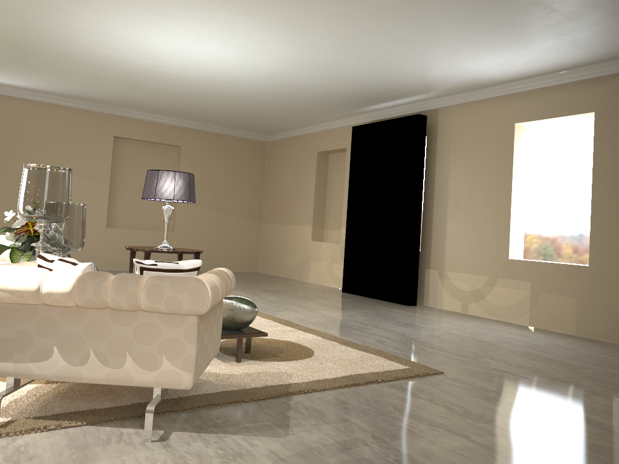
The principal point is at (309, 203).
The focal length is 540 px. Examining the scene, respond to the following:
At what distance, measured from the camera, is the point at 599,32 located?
3991 mm

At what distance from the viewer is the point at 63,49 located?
526 centimetres

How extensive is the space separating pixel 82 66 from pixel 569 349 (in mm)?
5402

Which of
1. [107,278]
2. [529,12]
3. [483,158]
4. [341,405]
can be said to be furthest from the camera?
[483,158]

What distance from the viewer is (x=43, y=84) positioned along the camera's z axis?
6.76m

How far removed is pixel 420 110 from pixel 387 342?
3351 mm

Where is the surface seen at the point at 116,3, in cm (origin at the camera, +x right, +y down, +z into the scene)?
(-146, -151, 406)

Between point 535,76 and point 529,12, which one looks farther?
point 535,76

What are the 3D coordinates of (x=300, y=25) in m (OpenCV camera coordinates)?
(-0.07, -1.41, 4.23)

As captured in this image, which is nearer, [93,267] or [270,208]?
[93,267]

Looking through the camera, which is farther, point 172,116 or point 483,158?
point 172,116

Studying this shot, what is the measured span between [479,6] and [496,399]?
101 inches

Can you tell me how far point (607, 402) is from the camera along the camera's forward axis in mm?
2639

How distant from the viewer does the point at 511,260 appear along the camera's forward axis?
5.20 meters

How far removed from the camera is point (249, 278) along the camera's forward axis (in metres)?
7.82

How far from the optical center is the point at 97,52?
5.28 m

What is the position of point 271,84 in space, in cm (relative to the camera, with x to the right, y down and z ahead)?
(-43, -134, 601)

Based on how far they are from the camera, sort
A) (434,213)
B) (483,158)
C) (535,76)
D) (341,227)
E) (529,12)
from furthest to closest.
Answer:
(341,227)
(434,213)
(483,158)
(535,76)
(529,12)

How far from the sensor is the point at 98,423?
1937 mm

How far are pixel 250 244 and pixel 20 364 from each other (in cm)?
717

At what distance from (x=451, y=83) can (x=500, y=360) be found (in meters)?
3.07

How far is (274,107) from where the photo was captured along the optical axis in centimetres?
712

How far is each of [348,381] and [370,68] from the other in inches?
133
